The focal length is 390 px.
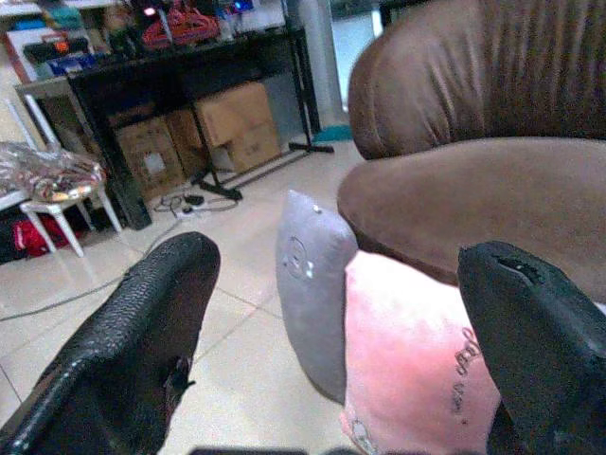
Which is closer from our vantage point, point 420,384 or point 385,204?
point 420,384

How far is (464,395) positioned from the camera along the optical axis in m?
0.46

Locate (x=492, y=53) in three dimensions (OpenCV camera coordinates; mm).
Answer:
(411, -383, 840)

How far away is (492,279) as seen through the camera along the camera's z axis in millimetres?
85

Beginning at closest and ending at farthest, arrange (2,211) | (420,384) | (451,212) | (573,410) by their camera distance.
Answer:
1. (573,410)
2. (420,384)
3. (451,212)
4. (2,211)

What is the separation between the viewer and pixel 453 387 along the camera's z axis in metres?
0.46

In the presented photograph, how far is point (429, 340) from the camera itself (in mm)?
470

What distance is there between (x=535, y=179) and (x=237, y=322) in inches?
30.54

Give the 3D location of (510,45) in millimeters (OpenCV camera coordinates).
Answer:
(441, -393, 821)

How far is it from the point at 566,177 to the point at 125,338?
0.71 metres

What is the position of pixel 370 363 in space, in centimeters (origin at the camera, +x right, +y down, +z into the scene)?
(9.1, 19.2, 54.1)

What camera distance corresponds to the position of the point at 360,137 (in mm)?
904

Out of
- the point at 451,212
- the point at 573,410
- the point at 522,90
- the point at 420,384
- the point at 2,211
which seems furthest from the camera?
the point at 2,211

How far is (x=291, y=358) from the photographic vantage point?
0.90m

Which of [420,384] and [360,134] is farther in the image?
[360,134]

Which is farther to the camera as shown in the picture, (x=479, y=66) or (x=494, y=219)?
(x=479, y=66)

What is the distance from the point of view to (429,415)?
1.615 feet

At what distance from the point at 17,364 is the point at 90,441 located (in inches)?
50.59

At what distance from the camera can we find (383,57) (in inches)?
33.66

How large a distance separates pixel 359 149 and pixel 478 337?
2.851 feet

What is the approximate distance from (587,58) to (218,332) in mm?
1029

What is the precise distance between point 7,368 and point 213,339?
0.58 metres

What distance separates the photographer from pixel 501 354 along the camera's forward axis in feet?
0.27
